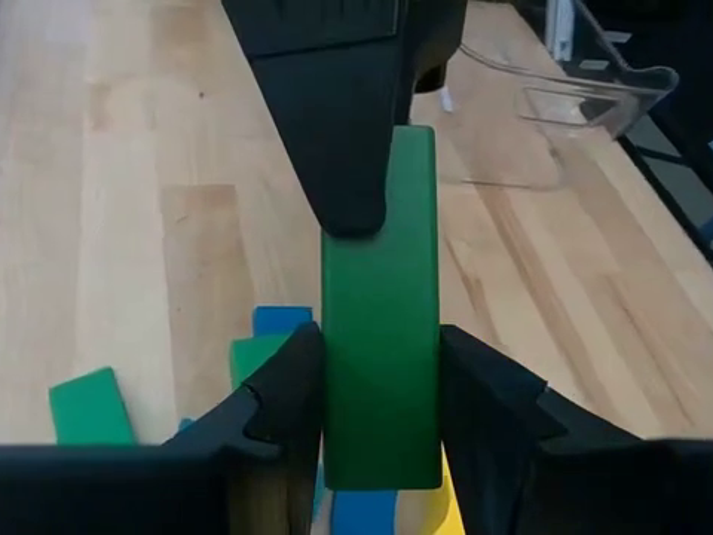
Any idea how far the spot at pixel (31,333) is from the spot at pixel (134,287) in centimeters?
5.4
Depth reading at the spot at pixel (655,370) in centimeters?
32.9
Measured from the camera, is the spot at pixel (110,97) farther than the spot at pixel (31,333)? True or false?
true
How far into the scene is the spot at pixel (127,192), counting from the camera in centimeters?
29.4
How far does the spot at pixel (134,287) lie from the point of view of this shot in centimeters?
26.0
